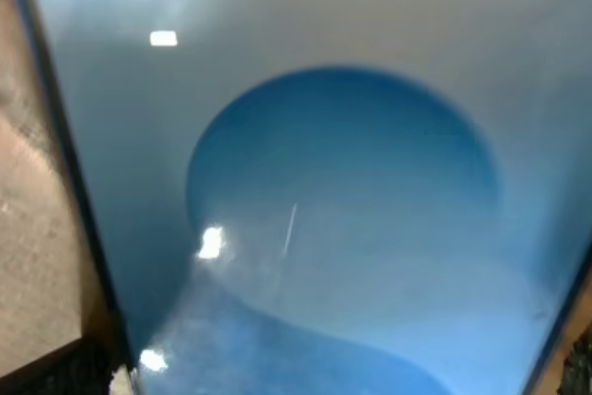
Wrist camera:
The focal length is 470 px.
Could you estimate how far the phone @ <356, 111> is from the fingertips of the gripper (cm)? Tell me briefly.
Distance from the claw tips to the phone @ <356, 111> is estimated at 5.8 centimetres.
